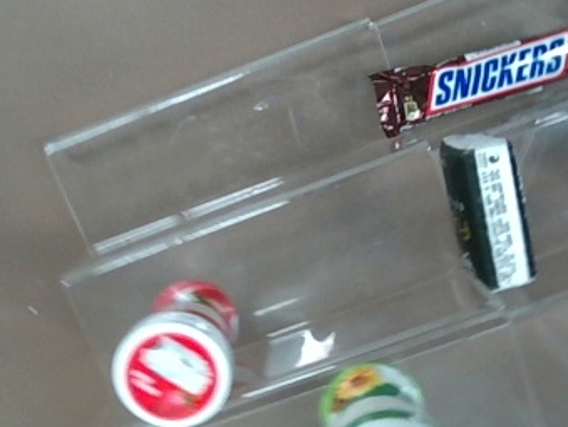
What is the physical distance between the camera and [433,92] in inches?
15.90

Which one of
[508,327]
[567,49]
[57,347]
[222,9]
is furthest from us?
[57,347]

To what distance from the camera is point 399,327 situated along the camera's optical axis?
44.2cm

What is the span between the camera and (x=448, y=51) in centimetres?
44.6

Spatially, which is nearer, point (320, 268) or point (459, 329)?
point (459, 329)

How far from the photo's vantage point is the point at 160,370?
0.301 metres

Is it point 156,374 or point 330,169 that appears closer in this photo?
point 156,374

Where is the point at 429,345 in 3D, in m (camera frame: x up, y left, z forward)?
(-0.068, -0.074, 0.327)

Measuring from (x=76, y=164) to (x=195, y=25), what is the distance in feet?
0.421

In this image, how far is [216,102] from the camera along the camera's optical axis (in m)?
0.453

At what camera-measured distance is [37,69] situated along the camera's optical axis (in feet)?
1.477

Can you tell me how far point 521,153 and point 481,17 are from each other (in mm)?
96

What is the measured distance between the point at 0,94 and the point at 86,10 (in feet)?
0.275

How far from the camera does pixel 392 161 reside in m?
0.457

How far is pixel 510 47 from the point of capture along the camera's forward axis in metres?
0.398

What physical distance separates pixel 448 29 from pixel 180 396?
30.0cm

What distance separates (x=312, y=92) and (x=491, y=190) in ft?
0.568

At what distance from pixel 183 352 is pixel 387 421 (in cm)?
10.0

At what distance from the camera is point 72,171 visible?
1.512 ft

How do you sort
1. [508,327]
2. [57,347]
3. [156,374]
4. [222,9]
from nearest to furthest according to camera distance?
1. [156,374]
2. [508,327]
3. [222,9]
4. [57,347]

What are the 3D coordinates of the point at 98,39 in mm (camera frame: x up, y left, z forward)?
(119, 127, 447)

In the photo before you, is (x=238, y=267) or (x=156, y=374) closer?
(x=156, y=374)

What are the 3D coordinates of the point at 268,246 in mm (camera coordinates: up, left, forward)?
(-25, 11, 468)
